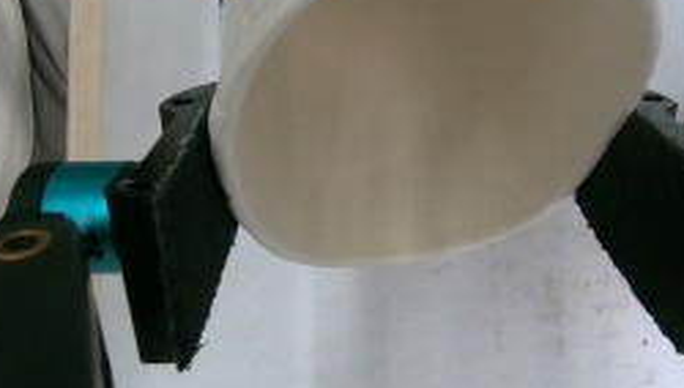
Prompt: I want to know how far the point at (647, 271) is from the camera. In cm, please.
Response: 8.8

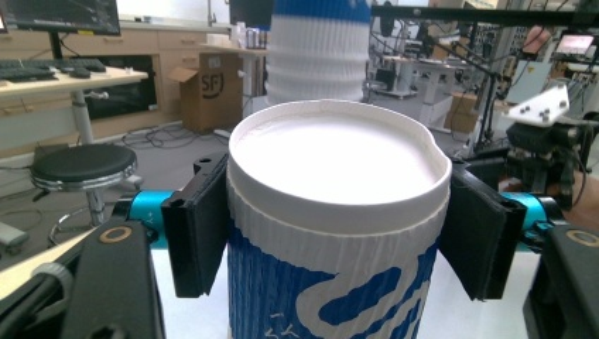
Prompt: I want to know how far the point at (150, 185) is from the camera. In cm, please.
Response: 178.5

